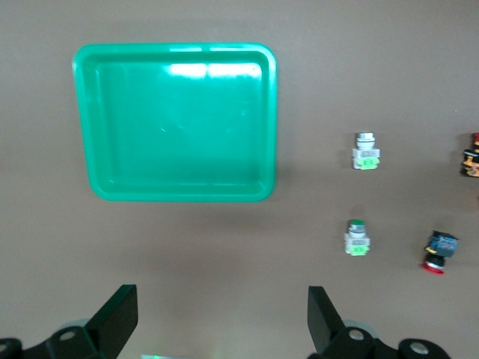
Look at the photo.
The green tray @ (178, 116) is on the left or the right of the end effector?
a. right b. left
Answer: b
gripper pushed 50 centimetres where it points... still short of the green tray?
a. No b. Yes
Answer: a
vertical gripper-frame offset to the green tray?
a. up: 14.8 centimetres b. down: 14.8 centimetres
Answer: a
